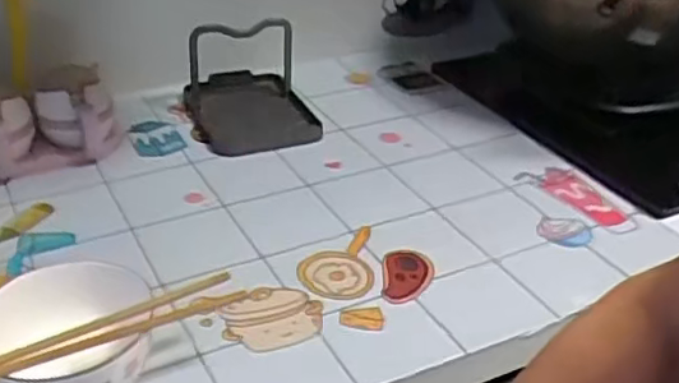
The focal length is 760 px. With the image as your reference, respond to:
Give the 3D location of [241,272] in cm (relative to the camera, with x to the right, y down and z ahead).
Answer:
(-9.1, 7.5, 69.9)

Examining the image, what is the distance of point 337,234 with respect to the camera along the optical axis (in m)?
0.778

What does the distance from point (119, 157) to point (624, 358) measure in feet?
2.190

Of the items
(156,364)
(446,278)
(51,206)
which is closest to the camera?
(156,364)

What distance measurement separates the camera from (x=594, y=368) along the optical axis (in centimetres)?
34.0

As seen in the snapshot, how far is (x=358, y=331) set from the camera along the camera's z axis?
2.117 ft

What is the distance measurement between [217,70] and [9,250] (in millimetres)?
406

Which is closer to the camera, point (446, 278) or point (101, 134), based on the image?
point (446, 278)

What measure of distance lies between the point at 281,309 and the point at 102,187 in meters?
0.290

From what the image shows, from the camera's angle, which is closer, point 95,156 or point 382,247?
point 382,247

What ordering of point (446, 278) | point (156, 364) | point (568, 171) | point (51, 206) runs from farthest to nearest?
point (568, 171), point (51, 206), point (446, 278), point (156, 364)

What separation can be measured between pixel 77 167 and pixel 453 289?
0.453m

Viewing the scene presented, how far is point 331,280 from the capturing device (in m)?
0.704

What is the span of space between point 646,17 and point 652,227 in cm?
25.7

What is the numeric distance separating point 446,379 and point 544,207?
26.7 cm

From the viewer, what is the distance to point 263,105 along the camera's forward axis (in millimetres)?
1031

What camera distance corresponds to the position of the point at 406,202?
823 mm

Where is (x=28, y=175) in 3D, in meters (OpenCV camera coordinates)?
(-0.349, -0.018, 0.838)

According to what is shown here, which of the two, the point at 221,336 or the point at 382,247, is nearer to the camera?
the point at 221,336

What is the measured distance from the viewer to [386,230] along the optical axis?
77.1 cm

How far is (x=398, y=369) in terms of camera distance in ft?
1.988

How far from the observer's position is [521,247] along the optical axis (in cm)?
75.4

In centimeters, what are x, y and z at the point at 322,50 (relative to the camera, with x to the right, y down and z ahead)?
(-2.4, -19.4, 105.8)
